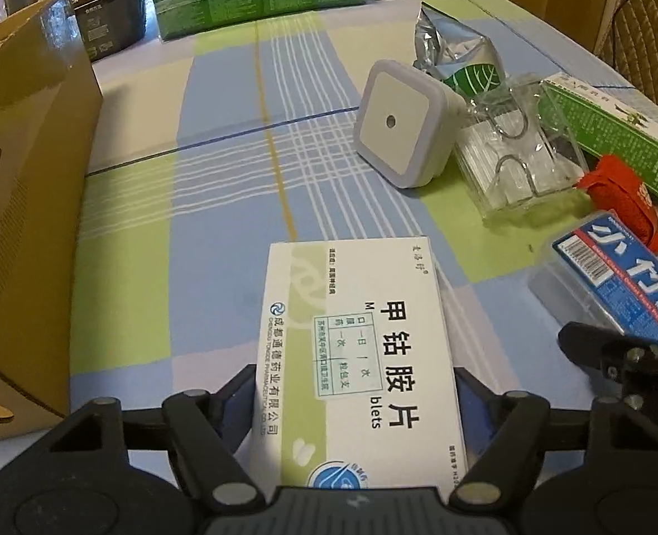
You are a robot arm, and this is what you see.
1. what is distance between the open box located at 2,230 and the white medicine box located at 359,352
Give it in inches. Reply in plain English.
The 3D distance between the open box located at 2,230 and the white medicine box located at 359,352 comes to 6.5 inches.
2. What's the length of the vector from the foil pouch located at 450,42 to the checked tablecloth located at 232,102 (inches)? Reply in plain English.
The real-world distance between the foil pouch located at 450,42 and the checked tablecloth located at 232,102 is approximately 7.3 inches.
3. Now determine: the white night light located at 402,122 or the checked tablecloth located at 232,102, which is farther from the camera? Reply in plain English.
Between the white night light located at 402,122 and the checked tablecloth located at 232,102, the greater distance from the camera belongs to the checked tablecloth.
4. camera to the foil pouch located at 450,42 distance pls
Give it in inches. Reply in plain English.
The photo places the foil pouch located at 450,42 at a depth of 11.5 inches.
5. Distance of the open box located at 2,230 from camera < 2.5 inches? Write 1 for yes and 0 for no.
0
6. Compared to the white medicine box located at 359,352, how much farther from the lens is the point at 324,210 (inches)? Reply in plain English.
The distance from the camera to the point at 324,210 minus the distance to the white medicine box located at 359,352 comes out to 3.6 inches.
